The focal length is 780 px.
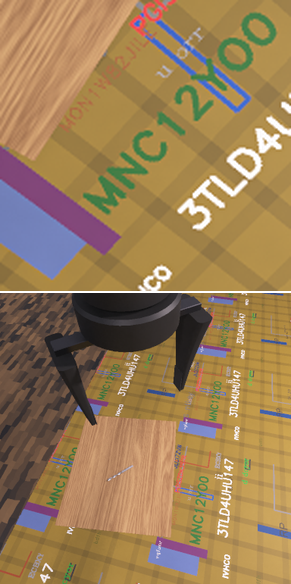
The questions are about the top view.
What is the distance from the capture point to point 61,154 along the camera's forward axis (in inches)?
15.97

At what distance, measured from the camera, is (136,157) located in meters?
0.41

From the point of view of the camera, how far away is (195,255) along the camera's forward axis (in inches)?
17.43

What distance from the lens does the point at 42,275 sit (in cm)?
43.0
